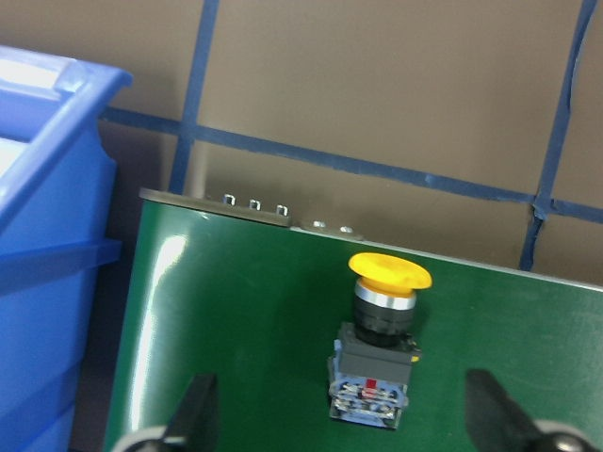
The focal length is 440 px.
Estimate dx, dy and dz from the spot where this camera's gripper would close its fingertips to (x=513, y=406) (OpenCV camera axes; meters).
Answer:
(0.045, -0.009, -0.041)

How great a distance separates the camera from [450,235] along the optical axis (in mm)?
299

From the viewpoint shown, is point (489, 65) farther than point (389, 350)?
Yes

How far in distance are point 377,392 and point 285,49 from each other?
0.223m

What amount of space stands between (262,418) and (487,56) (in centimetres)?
27.1

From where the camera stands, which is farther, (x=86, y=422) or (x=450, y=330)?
(x=86, y=422)

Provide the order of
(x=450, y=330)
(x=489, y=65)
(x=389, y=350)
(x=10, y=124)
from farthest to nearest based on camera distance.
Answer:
(x=489, y=65) → (x=10, y=124) → (x=450, y=330) → (x=389, y=350)

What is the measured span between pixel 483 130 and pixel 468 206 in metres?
0.053

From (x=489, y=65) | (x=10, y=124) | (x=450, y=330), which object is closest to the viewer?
(x=450, y=330)

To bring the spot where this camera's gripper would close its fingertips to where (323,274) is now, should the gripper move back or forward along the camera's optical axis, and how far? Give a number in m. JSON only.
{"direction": "forward", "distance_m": 0.075}

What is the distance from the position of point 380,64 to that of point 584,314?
196mm

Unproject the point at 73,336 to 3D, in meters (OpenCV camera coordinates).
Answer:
(-0.141, 0.068, 0.265)

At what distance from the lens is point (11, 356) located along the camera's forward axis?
20.2 centimetres

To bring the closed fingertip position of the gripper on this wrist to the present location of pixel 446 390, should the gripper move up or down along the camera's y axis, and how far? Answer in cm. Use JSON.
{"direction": "down", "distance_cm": 3.0}

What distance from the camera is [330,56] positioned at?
0.296 meters

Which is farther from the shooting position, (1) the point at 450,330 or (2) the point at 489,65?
(2) the point at 489,65

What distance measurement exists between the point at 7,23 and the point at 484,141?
0.336 metres

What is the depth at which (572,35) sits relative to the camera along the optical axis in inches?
11.58

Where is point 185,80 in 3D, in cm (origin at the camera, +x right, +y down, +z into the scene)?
(-8.2, -9.8, 29.6)

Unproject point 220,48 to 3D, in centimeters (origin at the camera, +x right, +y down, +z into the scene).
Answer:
(-5.7, -12.0, 29.6)

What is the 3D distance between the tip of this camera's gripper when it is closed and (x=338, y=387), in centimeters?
6.1

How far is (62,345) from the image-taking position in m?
0.253

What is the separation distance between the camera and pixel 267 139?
29.8 cm

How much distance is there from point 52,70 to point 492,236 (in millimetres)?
291

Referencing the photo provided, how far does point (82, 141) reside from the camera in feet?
0.768

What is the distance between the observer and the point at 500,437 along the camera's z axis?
119 mm

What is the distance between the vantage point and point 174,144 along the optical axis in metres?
0.297
